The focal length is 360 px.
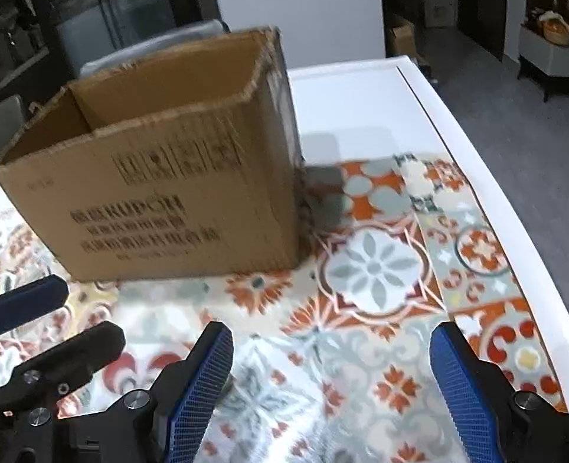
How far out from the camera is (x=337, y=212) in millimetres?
323

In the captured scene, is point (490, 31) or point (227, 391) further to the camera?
point (490, 31)

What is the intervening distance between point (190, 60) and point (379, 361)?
293mm

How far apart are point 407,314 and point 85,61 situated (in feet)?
5.740

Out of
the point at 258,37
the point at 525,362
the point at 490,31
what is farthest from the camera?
the point at 490,31

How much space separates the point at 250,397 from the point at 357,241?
15.0cm

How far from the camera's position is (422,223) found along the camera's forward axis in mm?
292

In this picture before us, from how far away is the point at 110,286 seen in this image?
1.050ft

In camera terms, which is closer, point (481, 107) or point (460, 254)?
point (460, 254)

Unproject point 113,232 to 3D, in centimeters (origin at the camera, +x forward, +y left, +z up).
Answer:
(26.3, 13.5, -0.1)

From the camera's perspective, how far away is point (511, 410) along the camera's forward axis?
0.067 m

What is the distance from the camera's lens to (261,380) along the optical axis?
0.229 metres

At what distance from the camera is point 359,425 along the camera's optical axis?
194 millimetres

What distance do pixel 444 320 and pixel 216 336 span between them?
0.179 m

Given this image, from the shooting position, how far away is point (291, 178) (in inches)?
10.89

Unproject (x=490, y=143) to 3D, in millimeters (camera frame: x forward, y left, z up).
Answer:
(1479, -961, 421)

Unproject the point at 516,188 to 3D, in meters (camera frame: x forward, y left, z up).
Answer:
(1.248, -0.928, 0.174)

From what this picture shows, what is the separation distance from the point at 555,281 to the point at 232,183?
1.163 m

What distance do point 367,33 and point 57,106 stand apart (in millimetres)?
1218

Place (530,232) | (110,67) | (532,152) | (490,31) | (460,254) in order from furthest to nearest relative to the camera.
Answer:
(490,31) → (532,152) → (530,232) → (110,67) → (460,254)

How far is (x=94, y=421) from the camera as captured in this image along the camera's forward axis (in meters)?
0.070

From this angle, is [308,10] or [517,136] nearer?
[308,10]

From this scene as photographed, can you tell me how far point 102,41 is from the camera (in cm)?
131.5
